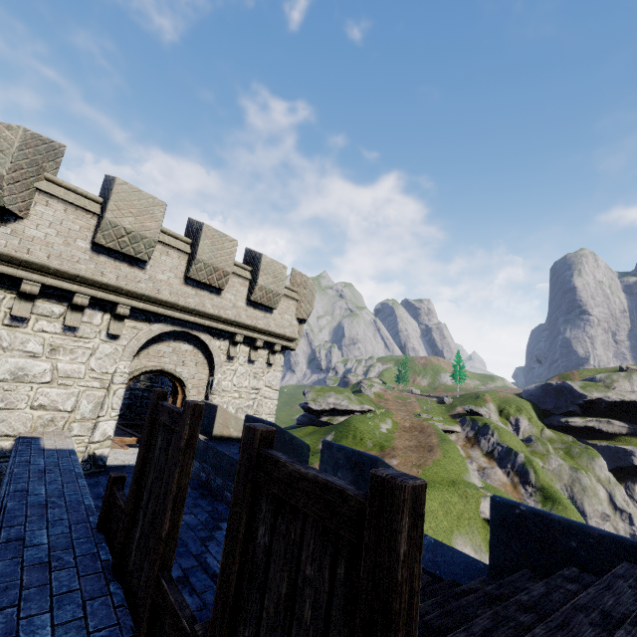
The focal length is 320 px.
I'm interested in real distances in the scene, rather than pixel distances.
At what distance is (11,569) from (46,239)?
23.6 feet

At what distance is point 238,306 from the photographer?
38.4 ft

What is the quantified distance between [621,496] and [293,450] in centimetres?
6164

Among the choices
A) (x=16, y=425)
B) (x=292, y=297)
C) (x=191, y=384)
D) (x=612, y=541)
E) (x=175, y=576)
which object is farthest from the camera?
(x=292, y=297)

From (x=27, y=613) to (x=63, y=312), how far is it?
7511 mm

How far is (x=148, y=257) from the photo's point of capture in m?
8.98

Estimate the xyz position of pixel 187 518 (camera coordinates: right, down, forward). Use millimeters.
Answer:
(-2694, 4107, 6555)

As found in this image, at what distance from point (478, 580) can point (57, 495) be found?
5365 millimetres

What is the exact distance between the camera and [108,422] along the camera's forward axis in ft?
28.4

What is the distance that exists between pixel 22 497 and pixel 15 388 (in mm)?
4440

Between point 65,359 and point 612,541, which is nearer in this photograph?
point 612,541

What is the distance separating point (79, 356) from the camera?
8344mm

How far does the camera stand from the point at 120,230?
8320 mm

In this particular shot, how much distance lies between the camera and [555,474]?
47.8 m

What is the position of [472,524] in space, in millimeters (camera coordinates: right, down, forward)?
(14168, 18936, 29344)

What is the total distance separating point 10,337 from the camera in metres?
7.35

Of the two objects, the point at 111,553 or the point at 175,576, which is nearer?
the point at 111,553

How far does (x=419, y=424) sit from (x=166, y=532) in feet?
182

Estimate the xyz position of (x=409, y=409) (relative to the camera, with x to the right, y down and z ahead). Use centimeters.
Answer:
(1755, 1755, 6138)

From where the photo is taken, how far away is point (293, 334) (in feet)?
45.6

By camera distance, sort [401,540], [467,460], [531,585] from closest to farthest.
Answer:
1. [401,540]
2. [531,585]
3. [467,460]

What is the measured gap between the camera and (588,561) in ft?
9.91

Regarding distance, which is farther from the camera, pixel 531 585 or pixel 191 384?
pixel 191 384
